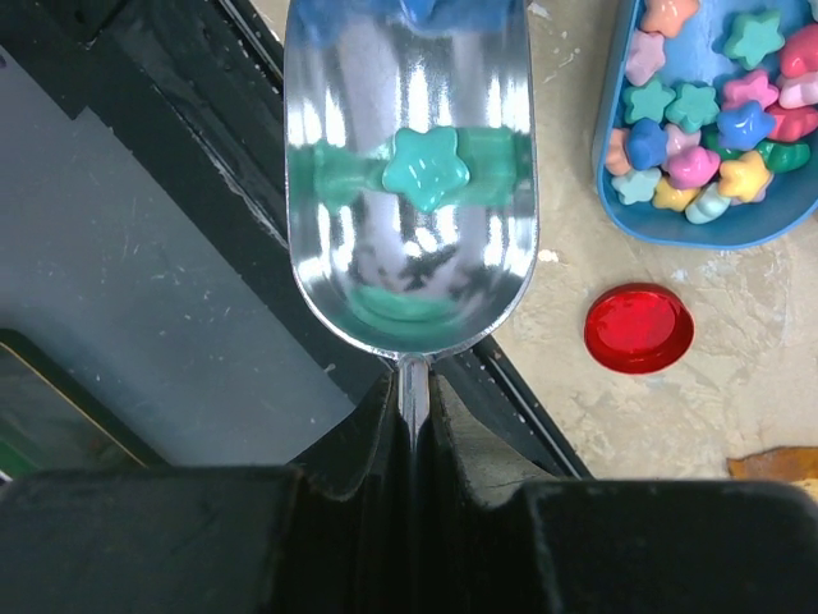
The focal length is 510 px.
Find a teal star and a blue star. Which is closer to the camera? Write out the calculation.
Teal star: pixel (424, 172), depth ≈ 11.6 cm
Blue star: pixel (745, 127), depth ≈ 22.7 cm
Comparison: 11.6 < 22.7
Answer: teal star
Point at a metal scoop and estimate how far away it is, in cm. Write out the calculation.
Location: (413, 256)
Edge pixels: (289, 222), (537, 216)
Apparent size = √((537 - 289)² + (222 - 216)²) = 248 px
Real size ≈ 5.8 cm
Depth = focal length · real size / apparent size = 510 · 5.8 / 248 = 11.9 cm
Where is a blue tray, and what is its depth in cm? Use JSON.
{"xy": [697, 60], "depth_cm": 23.6}
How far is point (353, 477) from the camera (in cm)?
7.4
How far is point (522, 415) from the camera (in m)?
0.387
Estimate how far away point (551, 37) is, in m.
0.248
